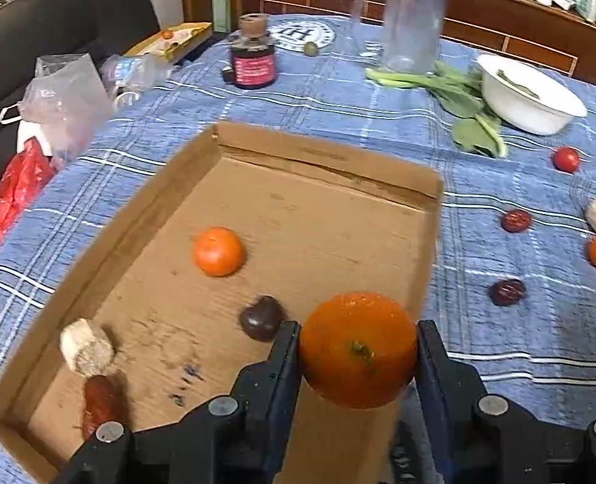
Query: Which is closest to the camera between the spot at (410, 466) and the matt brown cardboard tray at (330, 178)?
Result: The spot at (410, 466).
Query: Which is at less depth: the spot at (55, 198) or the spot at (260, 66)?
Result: The spot at (55, 198).
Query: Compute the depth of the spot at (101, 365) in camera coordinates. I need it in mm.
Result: 209 mm.
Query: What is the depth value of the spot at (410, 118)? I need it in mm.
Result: 391 mm.
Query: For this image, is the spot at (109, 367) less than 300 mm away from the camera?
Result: Yes.
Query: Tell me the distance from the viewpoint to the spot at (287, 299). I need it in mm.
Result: 247 mm.
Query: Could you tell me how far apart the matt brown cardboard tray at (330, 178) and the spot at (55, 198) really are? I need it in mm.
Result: 257 mm.
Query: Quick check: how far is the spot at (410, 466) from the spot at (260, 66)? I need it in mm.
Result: 428 mm.
